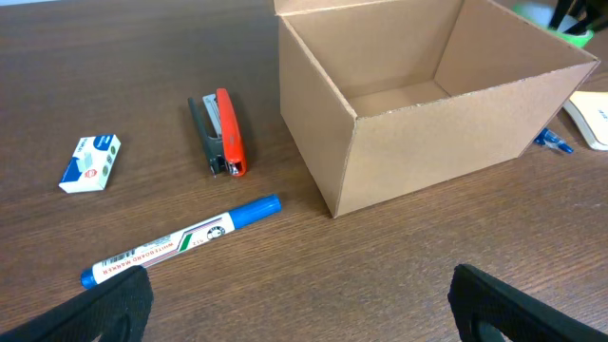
(1) Depth comparison between point x=344, y=313 and point x=389, y=98: which is farther?
Solution: point x=389, y=98
(2) Give the depth of point x=424, y=128 relative to the camera. A rough figure will do.
Solution: 7 inches
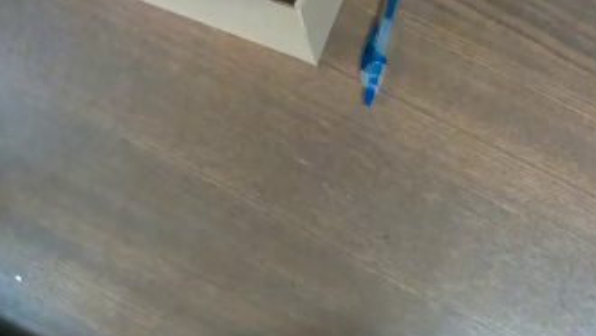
(3) Give the depth of point x=199, y=228 relative to the camera. A rough figure will do.
Solution: 15 inches
